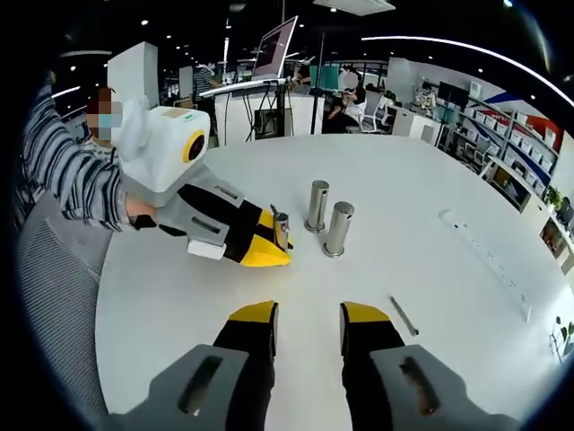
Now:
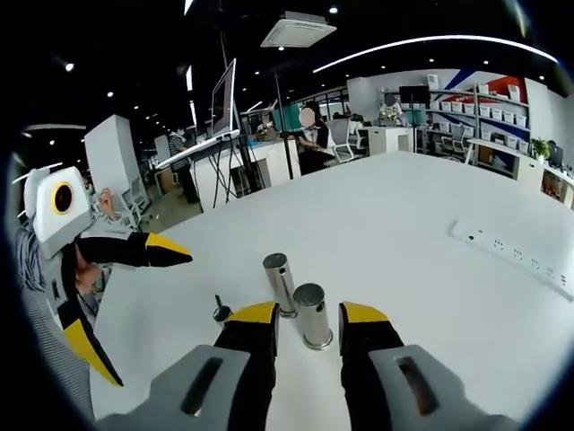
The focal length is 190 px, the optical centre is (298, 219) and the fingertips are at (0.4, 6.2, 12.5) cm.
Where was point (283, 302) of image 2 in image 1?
[314, 218]
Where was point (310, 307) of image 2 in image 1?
[343, 214]
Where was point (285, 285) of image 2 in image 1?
[320, 205]
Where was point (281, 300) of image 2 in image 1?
[313, 216]
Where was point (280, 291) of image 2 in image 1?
[316, 207]
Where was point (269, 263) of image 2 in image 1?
[317, 184]
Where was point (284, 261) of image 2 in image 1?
[327, 187]
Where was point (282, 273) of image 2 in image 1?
[323, 194]
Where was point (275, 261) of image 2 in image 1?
[320, 185]
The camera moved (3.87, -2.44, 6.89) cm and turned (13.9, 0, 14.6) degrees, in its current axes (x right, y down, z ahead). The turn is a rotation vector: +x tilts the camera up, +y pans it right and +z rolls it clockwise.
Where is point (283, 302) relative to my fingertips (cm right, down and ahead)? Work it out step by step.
In image 1: (314, 218)
Lens distortion: too large to triangulate
Depth ≈ 15.6 cm
Right of the camera ≈ -1.3 cm
Down from the camera ≈ 7.3 cm
From the fingertips = (right, down, depth) - fingertips = (-1.3, 7.3, 15.6) - (0.4, 6.2, 12.5) = (-1.7, 1.1, 3.1) cm
Between the fingers? no
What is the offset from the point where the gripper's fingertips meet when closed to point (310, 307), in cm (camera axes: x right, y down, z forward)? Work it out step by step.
In image 1: (343, 214)
Lens distortion: too large to triangulate
Depth ≈ 10.3 cm
Right of the camera ≈ 0.7 cm
Down from the camera ≈ 5.2 cm
From the fingertips = (right, down, depth) - fingertips = (0.7, 5.2, 10.3) - (0.4, 6.2, 12.5) = (0.3, -1.0, -2.2) cm
Between the fingers? yes
